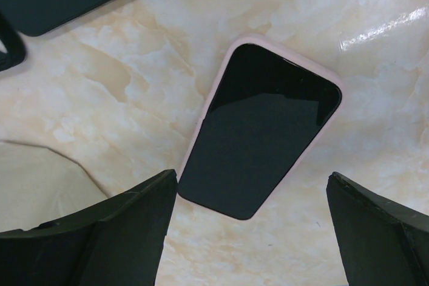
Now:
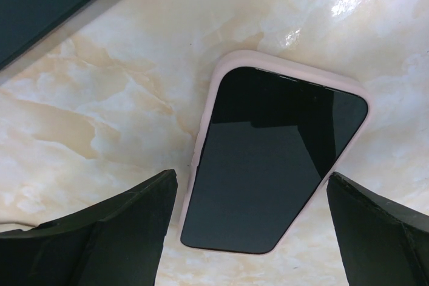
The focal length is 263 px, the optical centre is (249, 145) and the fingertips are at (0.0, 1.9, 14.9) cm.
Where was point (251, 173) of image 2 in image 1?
[243, 139]
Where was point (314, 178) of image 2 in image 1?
[294, 152]
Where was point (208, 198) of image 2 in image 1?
[205, 156]
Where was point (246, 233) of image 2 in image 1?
[232, 195]
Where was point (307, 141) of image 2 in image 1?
[292, 117]
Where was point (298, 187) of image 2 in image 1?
[280, 158]
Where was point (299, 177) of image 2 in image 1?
[282, 148]
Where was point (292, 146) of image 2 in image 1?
[279, 119]
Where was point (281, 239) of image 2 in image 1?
[261, 208]
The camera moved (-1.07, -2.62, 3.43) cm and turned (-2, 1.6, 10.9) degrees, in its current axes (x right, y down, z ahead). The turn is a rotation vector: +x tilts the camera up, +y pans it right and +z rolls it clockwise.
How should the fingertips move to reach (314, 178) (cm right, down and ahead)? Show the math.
Same point in image 1: (294, 152)
Lens distortion: small
Without the rotation = (294, 152) rotated by (2, -1.6, -10.9) degrees = (286, 135)
Parallax in y = 135 − 178 = -43 px
Pixels from centre = 135 − 145 = -10 px
Depth = (focal length × move down − pixels from centre × move ahead) ÷ parallax = (263 × (-2.62) − (-10) × 3.43) ÷ (-43) = (-689.06 − (-34.3)) ÷ (-43) = -654.76 ÷ (-43) = 15.2 cm
Right of the camera = (x − centre x) × depth ÷ focal length = (314 − 249) × 15.2 ÷ 263 = 3.8 cm
Down from the camera = (y − centre y) × depth ÷ focal length = (178 − 145) × 15.2 ÷ 263 = 1.9 cm
Offset = (right, down, depth) − fingertips = (3.8, 1.9, 15.2) − (0.0, 1.9, 14.9) = (3.8, 0.0, 0.3) cm
Would the fingertips close on that exact spot? maybe
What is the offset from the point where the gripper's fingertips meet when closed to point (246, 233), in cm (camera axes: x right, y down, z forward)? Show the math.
Same point in image 1: (232, 195)
Lens distortion: small
Without the rotation = (232, 195) rotated by (2, -1.6, -10.9) degrees = (234, 189)
Parallax in y = 189 − 233 = -44 px
Pixels from centre = 189 − 145 = 44 px
Depth = (focal length × move down − pixels from centre × move ahead) ÷ parallax = (263 × (-2.62) − 44 × 3.43) ÷ (-44) = (-689.06 − 150.92) ÷ (-44) = -839.98 ÷ (-44) = 19.1 cm
Right of the camera = (x − centre x) × depth ÷ focal length = (246 − 249) × 19.1 ÷ 263 = -0.2 cm
Down from the camera = (y − centre y) × depth ÷ focal length = (233 − 145) × 19.1 ÷ 263 = 6.4 cm
Offset = (right, down, depth) − fingertips = (-0.2, 6.4, 19.1) − (0.0, 1.9, 14.9) = (-0.2, 4.5, 4.2) cm
Would the fingertips close on that exact spot? no
